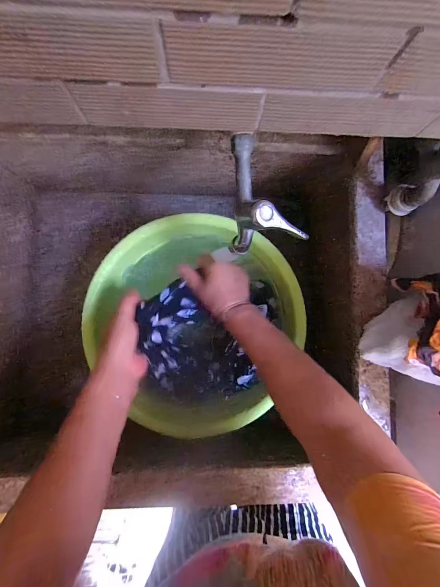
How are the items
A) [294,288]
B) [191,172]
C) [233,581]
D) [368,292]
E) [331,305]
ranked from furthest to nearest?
[191,172] > [294,288] > [331,305] > [368,292] > [233,581]

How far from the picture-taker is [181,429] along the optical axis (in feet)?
1.452

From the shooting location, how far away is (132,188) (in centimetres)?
58.8

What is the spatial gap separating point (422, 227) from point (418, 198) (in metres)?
0.054

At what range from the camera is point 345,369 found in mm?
383

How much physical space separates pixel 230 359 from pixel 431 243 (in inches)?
13.32

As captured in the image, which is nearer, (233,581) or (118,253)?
(233,581)

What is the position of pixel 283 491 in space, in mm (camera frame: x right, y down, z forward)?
(79, 247, 348)

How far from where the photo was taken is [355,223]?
1.232ft

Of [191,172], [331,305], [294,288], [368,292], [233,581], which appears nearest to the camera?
[233,581]

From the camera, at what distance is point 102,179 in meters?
0.564

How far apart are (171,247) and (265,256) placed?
0.164 meters

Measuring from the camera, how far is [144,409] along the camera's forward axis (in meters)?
0.438

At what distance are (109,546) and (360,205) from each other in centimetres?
105.8

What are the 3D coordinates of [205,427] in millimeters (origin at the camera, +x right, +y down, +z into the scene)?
(-24, 217, 450)

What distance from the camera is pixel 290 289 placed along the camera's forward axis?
456 millimetres

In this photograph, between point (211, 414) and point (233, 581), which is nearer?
point (233, 581)

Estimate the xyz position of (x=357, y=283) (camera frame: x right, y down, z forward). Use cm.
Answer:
(18.3, -1.3, 37.2)

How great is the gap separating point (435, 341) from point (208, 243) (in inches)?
13.69

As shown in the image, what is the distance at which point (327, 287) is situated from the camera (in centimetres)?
41.9

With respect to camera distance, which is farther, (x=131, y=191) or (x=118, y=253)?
(x=131, y=191)

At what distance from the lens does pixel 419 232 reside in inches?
14.68

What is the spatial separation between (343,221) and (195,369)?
332 millimetres
